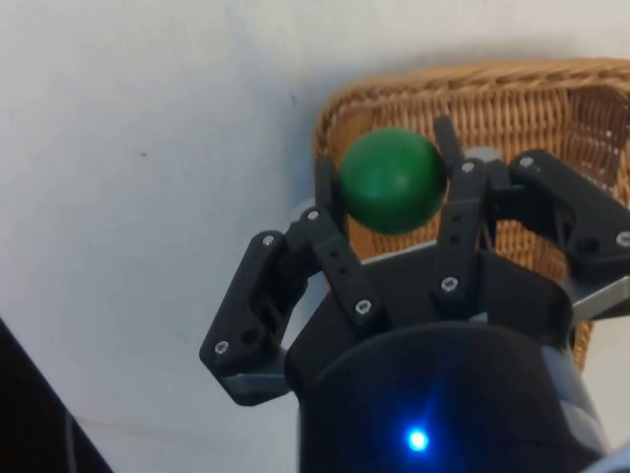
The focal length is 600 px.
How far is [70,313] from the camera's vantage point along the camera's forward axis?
20.16 inches

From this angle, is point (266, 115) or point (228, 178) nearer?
point (266, 115)

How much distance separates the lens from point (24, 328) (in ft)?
1.717

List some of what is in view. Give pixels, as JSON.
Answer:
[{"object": "ball", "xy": [393, 181]}]

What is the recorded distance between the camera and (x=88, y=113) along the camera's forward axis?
1.304ft

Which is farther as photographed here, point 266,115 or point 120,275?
point 120,275

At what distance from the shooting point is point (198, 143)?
1.348 feet

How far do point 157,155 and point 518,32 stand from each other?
24.6cm

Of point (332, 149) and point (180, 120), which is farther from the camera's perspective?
point (180, 120)

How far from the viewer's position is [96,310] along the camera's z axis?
1.672 feet

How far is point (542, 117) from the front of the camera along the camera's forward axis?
1.269 ft

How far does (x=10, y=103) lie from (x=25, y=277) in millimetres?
153

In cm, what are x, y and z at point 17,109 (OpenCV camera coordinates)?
(-19.7, -9.0, 39.6)

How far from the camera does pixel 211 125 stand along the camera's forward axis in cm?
40.2

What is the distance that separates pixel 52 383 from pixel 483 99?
18.07 inches

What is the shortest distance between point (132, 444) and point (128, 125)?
0.375 meters

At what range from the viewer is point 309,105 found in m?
0.394

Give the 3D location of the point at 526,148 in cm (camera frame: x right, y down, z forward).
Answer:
(13.8, -6.5, 39.8)
